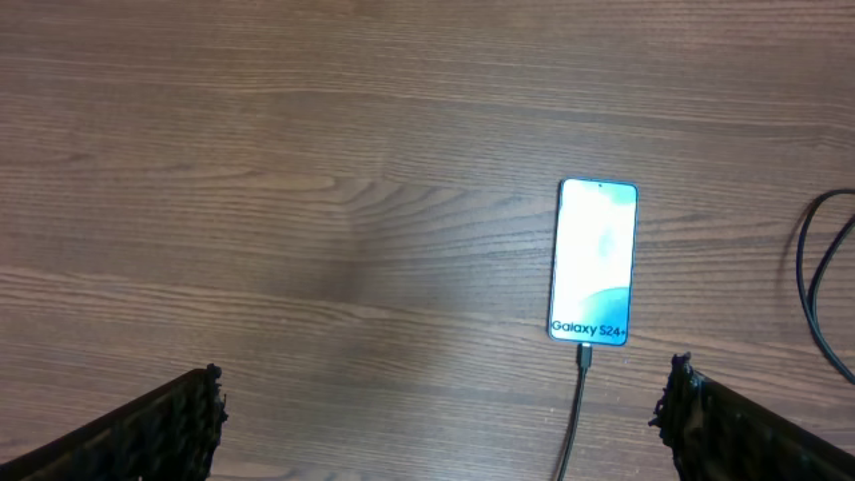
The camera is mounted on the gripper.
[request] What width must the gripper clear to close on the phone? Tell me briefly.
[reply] Best guess: 7.4 centimetres.
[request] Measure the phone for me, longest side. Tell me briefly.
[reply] About 15.7 centimetres.
